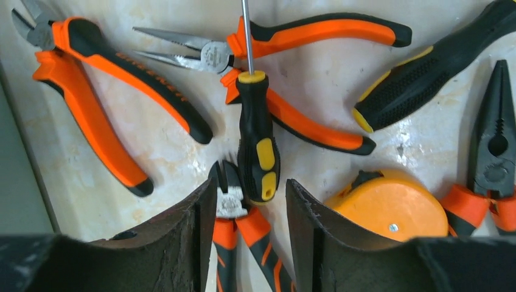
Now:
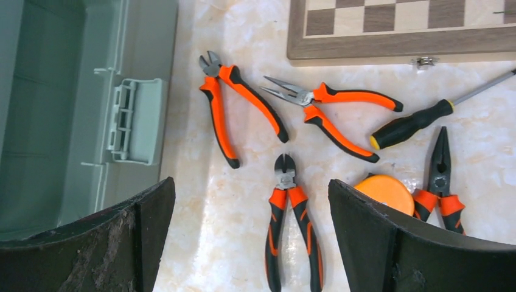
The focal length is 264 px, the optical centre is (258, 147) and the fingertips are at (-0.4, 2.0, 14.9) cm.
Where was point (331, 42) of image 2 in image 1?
out of view
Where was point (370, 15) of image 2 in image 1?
out of view
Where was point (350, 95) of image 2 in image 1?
[299, 32]
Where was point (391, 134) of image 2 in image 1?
[395, 104]
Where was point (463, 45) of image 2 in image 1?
out of view
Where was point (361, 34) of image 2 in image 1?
out of view
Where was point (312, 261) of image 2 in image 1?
out of view
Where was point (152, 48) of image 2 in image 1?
out of view
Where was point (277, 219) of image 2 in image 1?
[227, 263]
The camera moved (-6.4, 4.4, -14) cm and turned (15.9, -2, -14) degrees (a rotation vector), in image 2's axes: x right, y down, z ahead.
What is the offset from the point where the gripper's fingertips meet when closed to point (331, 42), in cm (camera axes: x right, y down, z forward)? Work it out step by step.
Match in image 1: out of view, so can't triangulate
Depth ≈ 29.2 cm
Right of the camera ≈ 8.2 cm
Down from the camera ≈ -11.7 cm
Offset = (right, down, depth) - fingertips = (8.2, -11.7, 29.2) - (-0.4, 2.0, 14.9) = (8.6, -13.7, 14.3) cm
Between the fingers? no
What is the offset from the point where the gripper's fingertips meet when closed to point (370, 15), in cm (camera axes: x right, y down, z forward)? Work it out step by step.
Match in image 1: out of view, so can't triangulate
Depth ≈ 28.1 cm
Right of the camera ≈ 12.1 cm
Down from the camera ≈ -14.3 cm
Offset = (right, down, depth) - fingertips = (12.1, -14.3, 28.1) - (-0.4, 2.0, 14.9) = (12.5, -16.3, 13.2) cm
Between the fingers? no
